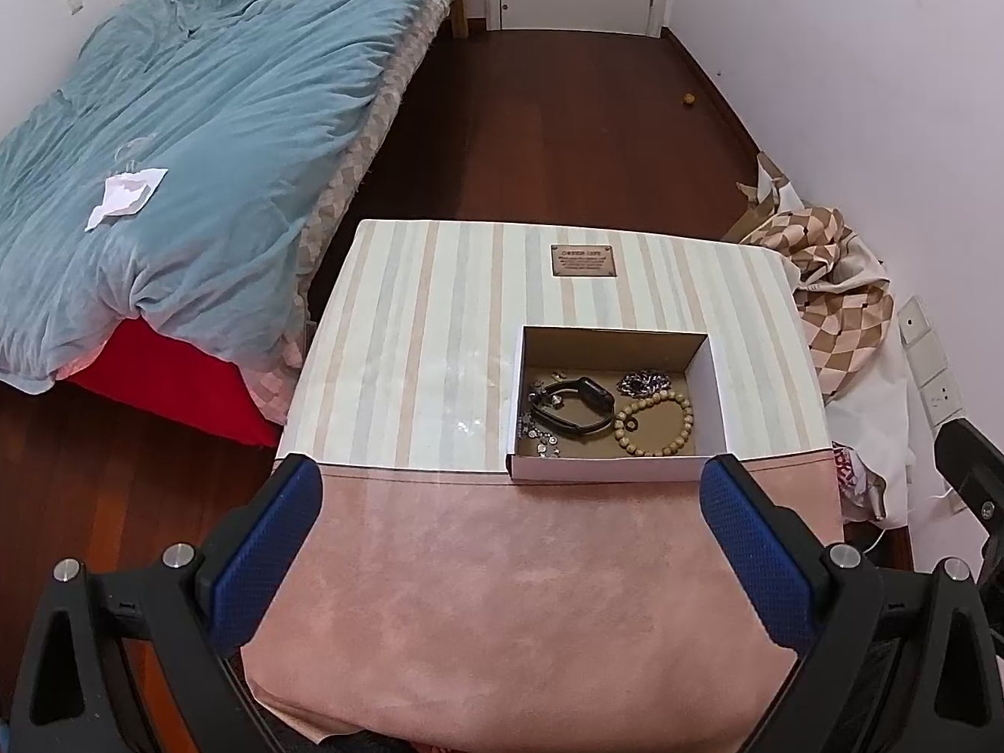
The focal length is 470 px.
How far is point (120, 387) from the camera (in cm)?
61.5
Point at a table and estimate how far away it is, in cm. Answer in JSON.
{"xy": [422, 338], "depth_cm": 48.3}
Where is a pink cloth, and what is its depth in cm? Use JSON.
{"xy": [528, 596], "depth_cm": 33.6}
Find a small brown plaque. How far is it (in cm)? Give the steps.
Position in the image: (585, 261)
Edge pixels: (551, 260), (613, 260)
Size in pixels = 613 − 551 = 62 px
True size ≈ 7.5 cm
Depth = focal length × true size ÷ size in pixels = 470 × 7.5 ÷ 62 = 56.9 cm
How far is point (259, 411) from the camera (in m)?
0.587
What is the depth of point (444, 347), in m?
0.476
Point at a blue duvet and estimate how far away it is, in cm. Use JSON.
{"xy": [188, 142], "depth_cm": 45.6}
